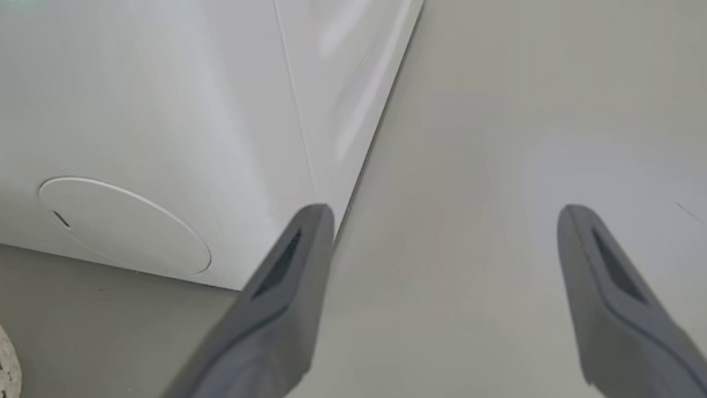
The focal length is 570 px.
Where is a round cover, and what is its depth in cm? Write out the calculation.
Location: (125, 225)
Opposite edges: (38, 200), (211, 258)
Size in the image = √((211 − 38)² + (258 − 200)²) = 182 px
Physical size ≈ 10.6 cm
Distance from the camera = focal length × physical size / size in the image = 570 × 10.6 / 182 = 33.2 cm
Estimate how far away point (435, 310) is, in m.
0.38
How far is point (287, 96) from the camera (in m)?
0.28
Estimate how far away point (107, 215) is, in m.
0.32
